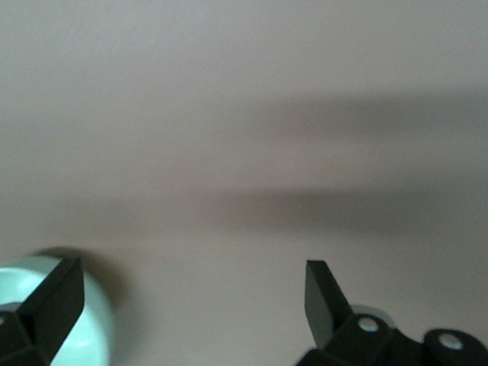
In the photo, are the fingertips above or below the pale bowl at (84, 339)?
above
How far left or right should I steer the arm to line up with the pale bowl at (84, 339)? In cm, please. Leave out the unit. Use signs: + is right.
-11.0
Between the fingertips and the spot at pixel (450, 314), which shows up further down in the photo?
the spot at pixel (450, 314)
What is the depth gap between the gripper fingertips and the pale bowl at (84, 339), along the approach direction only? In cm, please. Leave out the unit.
15.6
